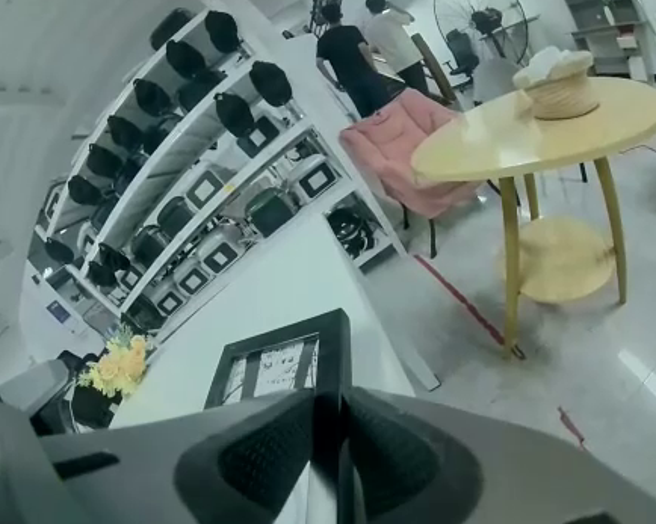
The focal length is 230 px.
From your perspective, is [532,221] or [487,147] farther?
[532,221]

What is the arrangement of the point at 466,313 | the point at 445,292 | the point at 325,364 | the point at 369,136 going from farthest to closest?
1. the point at 369,136
2. the point at 445,292
3. the point at 466,313
4. the point at 325,364

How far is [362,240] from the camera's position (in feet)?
4.707

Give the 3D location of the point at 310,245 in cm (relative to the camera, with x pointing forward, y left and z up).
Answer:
(37.4, 2.9, 2.8)

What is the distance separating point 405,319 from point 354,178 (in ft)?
2.606

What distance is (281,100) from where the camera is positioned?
0.986 m

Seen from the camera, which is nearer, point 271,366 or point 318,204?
point 271,366

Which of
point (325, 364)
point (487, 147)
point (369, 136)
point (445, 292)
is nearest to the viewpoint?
point (325, 364)

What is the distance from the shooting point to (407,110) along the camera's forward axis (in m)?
1.377

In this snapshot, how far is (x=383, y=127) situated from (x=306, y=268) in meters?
1.491

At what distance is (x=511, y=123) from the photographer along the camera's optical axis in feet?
1.165

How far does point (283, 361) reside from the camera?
130 millimetres

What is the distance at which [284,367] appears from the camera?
0.127 m

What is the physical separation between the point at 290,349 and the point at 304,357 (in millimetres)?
12

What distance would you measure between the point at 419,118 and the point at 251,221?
1293 mm

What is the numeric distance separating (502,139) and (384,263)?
1178 mm

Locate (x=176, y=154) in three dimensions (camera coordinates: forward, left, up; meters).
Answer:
(1.221, 0.947, 0.684)

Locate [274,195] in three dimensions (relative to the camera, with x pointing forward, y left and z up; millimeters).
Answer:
(1370, 330, 412)

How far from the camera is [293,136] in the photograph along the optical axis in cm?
110.9

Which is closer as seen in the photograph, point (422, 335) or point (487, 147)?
point (487, 147)

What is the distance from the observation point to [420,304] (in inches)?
42.27

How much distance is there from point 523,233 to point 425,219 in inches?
37.81

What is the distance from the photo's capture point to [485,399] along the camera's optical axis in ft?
1.948
